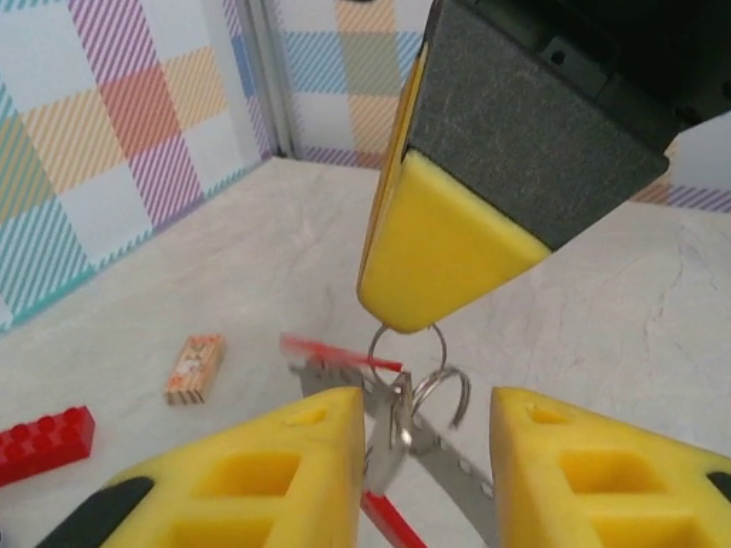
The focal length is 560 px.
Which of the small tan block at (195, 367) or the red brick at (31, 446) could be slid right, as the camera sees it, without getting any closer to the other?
the small tan block

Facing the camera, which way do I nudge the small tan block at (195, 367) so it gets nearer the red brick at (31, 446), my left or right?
right

